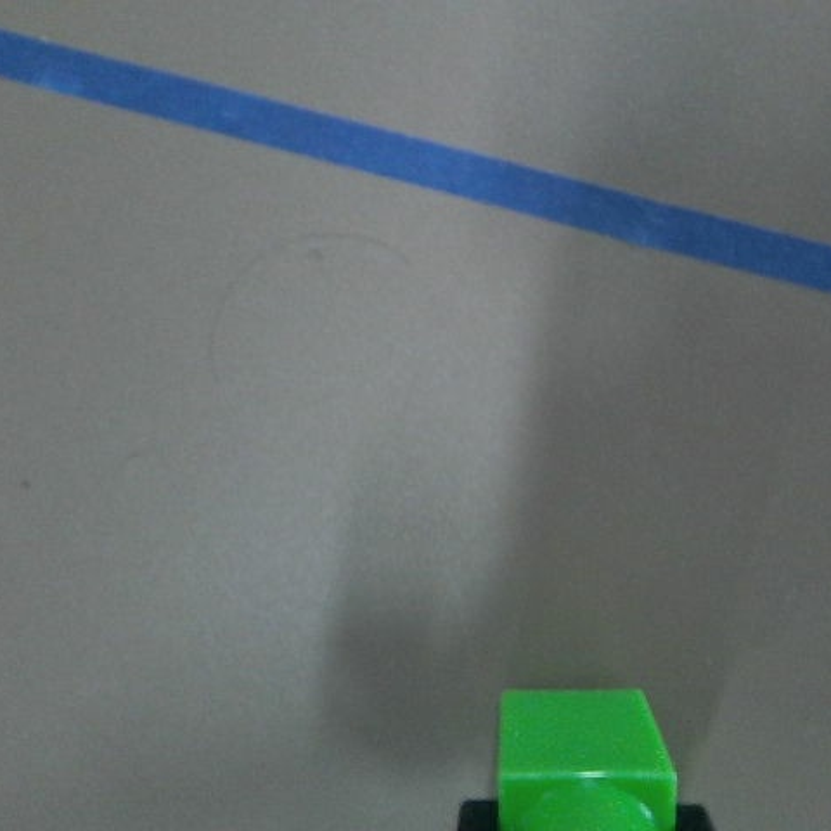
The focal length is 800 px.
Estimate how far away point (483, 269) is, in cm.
17.6
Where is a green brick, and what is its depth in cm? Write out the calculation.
Pixel: (586, 755)
Edge pixels: (497, 760), (670, 760)
Span in the image = 670 - 497 = 173 px
Physical span ~ 3.1 cm
Distance = focal length * physical span / span in the image = 800 * 3.1 / 173 = 14.3 cm
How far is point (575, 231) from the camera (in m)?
0.176
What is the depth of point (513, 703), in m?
0.164
